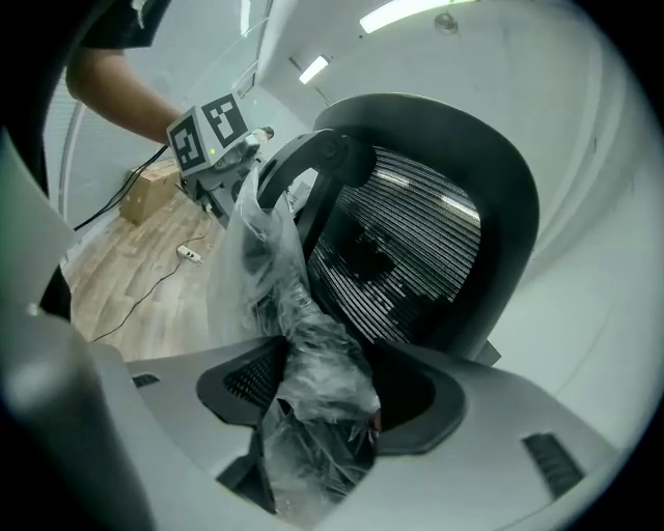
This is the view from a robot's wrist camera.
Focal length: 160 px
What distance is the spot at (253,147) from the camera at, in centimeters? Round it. 17 cm
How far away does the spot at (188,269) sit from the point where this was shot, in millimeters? 1138 mm
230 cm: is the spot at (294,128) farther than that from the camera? Yes
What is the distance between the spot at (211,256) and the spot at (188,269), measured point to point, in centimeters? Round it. 35 cm
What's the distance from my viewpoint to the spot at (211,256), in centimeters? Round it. 146 cm
